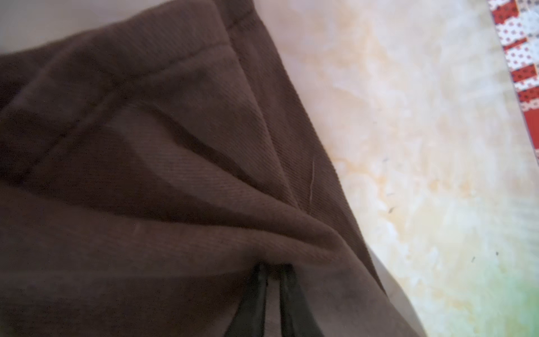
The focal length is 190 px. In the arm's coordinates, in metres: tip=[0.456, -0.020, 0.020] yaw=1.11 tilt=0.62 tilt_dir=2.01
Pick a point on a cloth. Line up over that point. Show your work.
Cloth: at (116, 100)
Going straight down, the gripper lands at: (272, 273)
Error right in the image ≈ -0.062 m
Error up in the image ≈ 0.073 m
Image right, in the arm's axes = (cos(yaw), sin(yaw)) = (cos(1.11), sin(1.11)) = (0.445, 0.896)
Image up, in the arm's axes = (-sin(yaw), cos(yaw)) = (-0.896, 0.445)
Move = error right · image right + error up · image up = -0.062 · (0.445, 0.896) + 0.073 · (-0.896, 0.445) = (-0.093, -0.023) m
New position = tip + move = (0.456, -0.020) + (-0.093, -0.023) = (0.363, -0.043) m
Length of the move = √((-0.093)² + (-0.023)²) = 0.096 m
Already lined up (within 0.02 m)? 0.096 ≥ 0.02, so no
